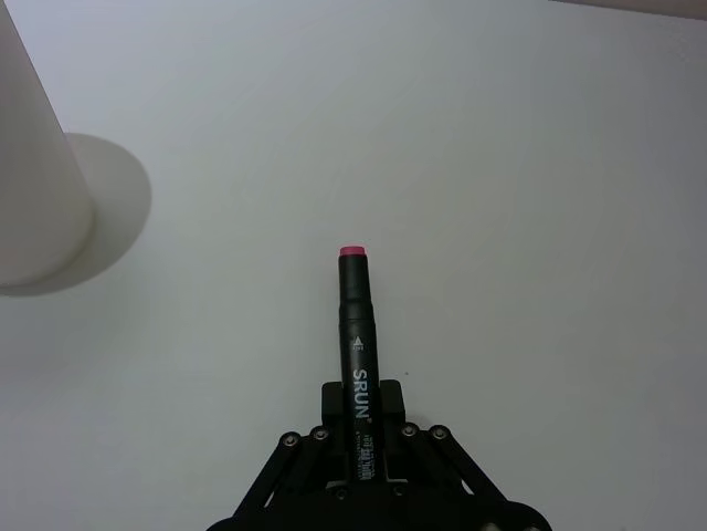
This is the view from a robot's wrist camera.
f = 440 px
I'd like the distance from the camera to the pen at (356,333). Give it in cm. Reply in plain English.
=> The estimated depth of the pen at (356,333) from the camera is 16.2 cm.
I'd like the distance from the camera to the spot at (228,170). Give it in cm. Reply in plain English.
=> The estimated depth of the spot at (228,170) from the camera is 21.3 cm.
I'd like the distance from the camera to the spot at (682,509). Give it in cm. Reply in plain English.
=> The estimated depth of the spot at (682,509) from the camera is 17.8 cm.
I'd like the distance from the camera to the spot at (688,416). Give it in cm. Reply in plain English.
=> The estimated depth of the spot at (688,416) from the camera is 19.6 cm.
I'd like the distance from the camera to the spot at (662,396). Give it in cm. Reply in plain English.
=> The estimated depth of the spot at (662,396) from the camera is 19.7 cm.
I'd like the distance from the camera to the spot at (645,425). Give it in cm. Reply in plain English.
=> The estimated depth of the spot at (645,425) from the camera is 19.1 cm.
